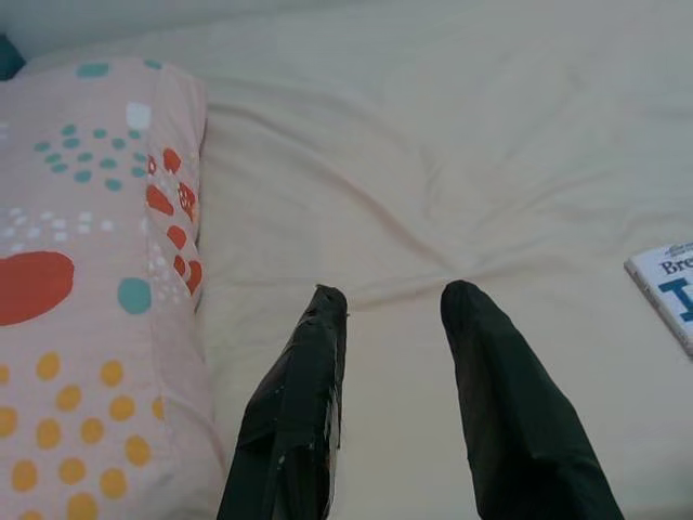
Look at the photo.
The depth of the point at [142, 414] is 11.1 inches.
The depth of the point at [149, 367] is 11.8 inches.
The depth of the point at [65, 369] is 10.8 inches.
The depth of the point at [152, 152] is 17.2 inches.
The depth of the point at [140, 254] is 13.8 inches.
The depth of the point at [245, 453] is 2.5 inches.
